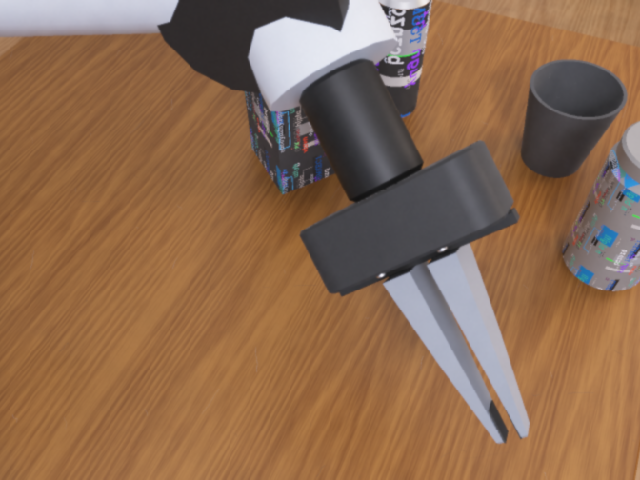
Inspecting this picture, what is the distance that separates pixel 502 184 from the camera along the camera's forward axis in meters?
0.310

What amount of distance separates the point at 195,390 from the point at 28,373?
13.3cm

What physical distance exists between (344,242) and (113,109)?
0.446 meters

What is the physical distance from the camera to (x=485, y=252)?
0.544 m

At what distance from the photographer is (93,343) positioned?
0.493 m

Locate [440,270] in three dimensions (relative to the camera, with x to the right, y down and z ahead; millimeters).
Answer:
(59, 15, 308)

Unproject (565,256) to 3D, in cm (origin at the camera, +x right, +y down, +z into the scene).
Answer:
(20.5, 1.4, 52.9)

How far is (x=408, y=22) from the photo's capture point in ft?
1.810

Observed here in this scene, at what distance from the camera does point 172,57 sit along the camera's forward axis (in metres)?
0.715

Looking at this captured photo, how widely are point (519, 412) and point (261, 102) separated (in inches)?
13.00

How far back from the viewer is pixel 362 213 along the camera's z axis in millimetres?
302

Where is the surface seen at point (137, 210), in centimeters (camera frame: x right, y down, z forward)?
(-17.0, -2.7, 57.6)

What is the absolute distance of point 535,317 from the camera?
505 millimetres

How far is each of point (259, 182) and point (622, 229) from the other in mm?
313

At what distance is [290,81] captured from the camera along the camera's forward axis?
0.963 feet

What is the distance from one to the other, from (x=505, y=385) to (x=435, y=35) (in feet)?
1.715

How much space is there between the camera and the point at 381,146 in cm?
30.3
